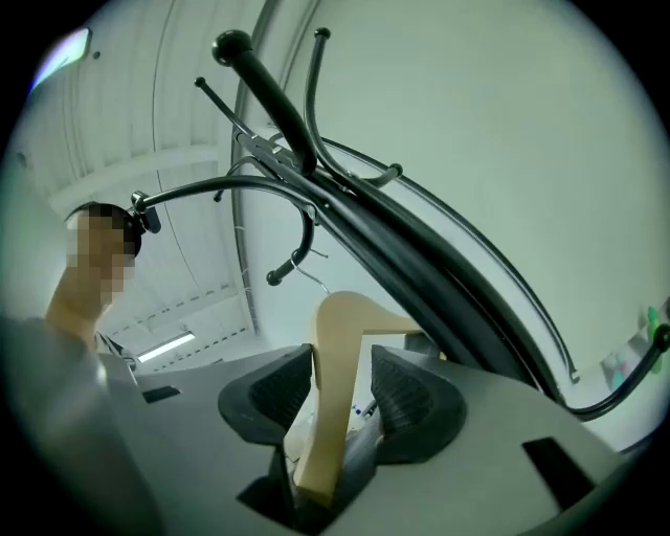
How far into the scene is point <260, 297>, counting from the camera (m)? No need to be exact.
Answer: The depth is 1.91 m.
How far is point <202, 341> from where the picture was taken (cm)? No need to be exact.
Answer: Maybe 251 cm.
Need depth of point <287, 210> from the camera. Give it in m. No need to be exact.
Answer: Maybe 0.74 m.
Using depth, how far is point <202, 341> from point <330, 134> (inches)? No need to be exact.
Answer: Approximately 156 in.
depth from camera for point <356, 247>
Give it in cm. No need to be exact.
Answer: 11 cm, roughly.
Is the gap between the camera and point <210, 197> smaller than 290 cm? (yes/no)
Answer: yes
